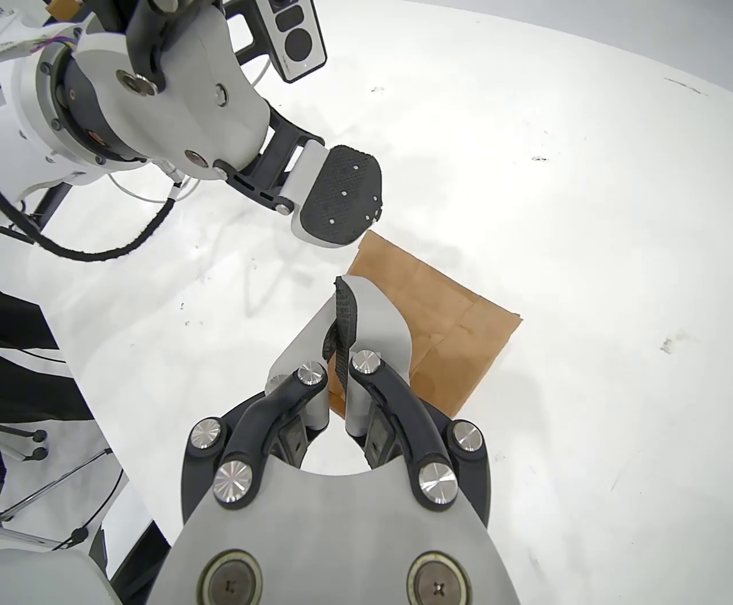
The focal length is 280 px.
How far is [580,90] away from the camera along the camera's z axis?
212 mm

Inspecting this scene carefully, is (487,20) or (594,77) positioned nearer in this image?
(594,77)

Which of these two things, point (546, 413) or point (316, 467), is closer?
point (546, 413)

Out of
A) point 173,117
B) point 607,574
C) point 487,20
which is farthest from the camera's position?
point 487,20

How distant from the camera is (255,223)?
0.915ft

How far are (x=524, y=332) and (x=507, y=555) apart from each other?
0.139m

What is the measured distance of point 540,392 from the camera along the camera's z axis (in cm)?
17.5

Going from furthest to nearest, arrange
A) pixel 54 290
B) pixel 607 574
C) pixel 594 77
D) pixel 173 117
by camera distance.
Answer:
pixel 54 290 > pixel 594 77 > pixel 607 574 > pixel 173 117

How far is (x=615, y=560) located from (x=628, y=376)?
10.8 centimetres

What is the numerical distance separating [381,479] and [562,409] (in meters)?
0.171

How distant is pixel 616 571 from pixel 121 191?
1.994ft

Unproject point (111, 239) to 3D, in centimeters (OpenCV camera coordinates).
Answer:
(-30.9, -7.9, 34.5)

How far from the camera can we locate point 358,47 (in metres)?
0.297

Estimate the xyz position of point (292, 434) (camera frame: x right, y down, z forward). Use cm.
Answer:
(-1.7, 3.7, 7.7)

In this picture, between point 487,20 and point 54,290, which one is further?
point 54,290

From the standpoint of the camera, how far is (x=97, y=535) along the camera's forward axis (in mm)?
611

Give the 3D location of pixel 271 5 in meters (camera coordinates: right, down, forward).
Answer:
(-0.045, -0.169, 0.144)

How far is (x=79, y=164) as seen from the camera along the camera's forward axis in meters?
0.155

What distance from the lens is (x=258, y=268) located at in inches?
10.40

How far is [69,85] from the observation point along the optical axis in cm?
11.6

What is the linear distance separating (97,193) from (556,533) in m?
0.619

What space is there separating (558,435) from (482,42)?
0.354 metres

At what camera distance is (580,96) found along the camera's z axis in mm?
211
